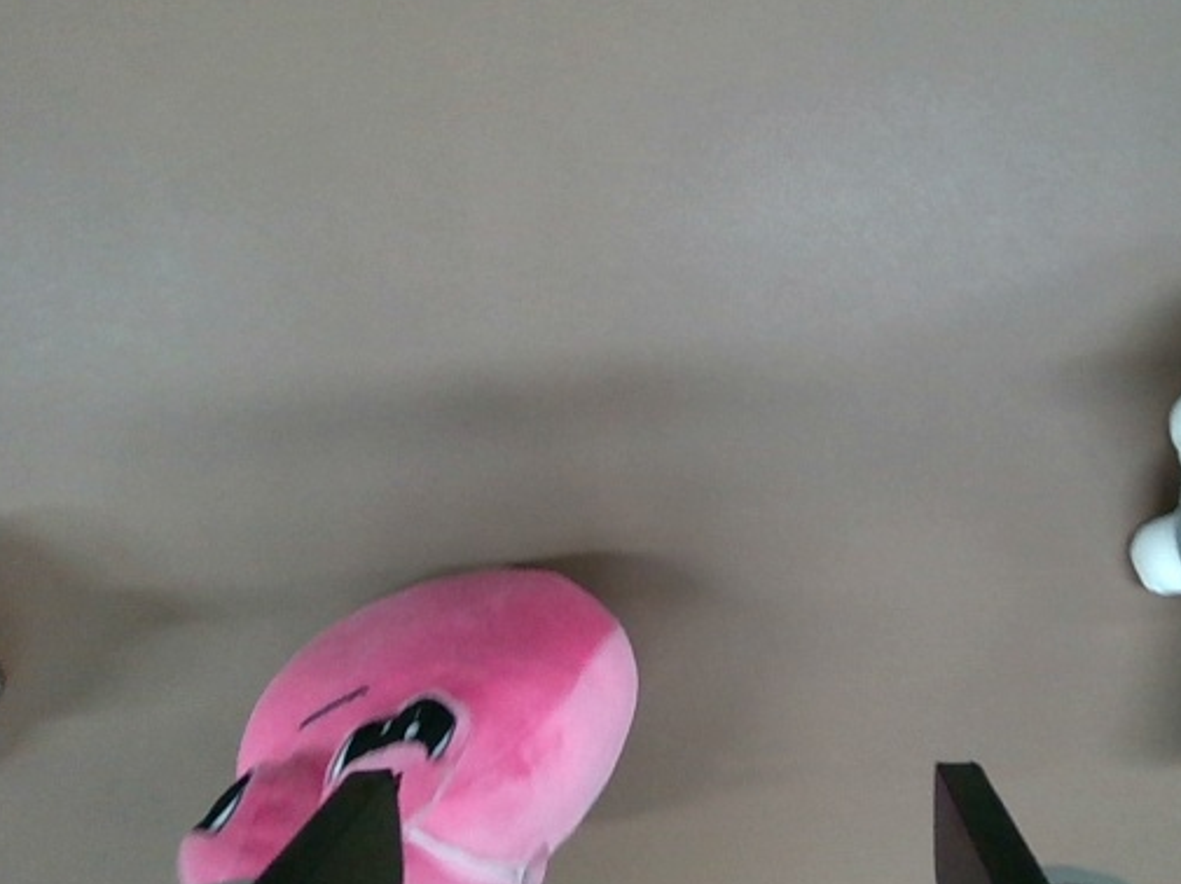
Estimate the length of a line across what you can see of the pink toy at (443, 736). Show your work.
Real span ≈ 16.4 cm
Opposite edges: (244, 736), (625, 736)
Span in the image = 625 - 244 = 381 px
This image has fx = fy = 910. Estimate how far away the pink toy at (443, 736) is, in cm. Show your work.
Distance from the camera = focal length × real span / span in the image = 910 × 16.4 / 381 = 39.2 cm
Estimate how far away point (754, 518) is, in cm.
48.9
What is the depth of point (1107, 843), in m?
0.520
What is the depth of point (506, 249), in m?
0.466
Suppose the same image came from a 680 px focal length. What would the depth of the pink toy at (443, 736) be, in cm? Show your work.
Distance from the camera = focal length × real span / span in the image = 680 × 16.4 / 381 = 29.3 cm
